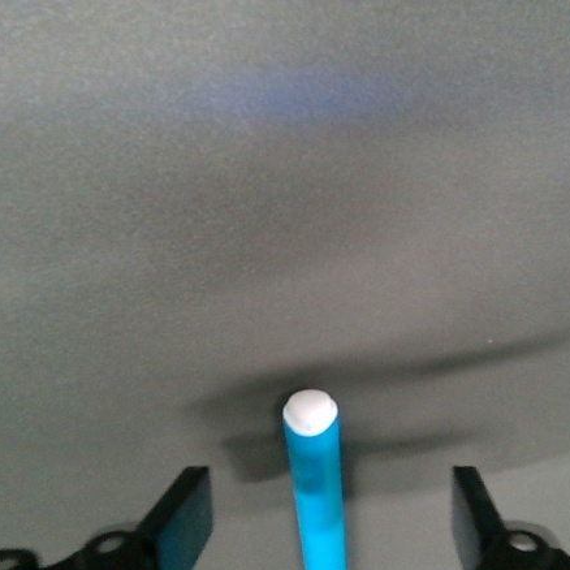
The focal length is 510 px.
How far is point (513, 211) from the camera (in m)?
0.12
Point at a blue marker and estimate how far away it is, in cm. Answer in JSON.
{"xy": [311, 413], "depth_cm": 13.7}
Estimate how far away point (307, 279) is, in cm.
12.4
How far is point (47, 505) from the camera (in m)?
0.17
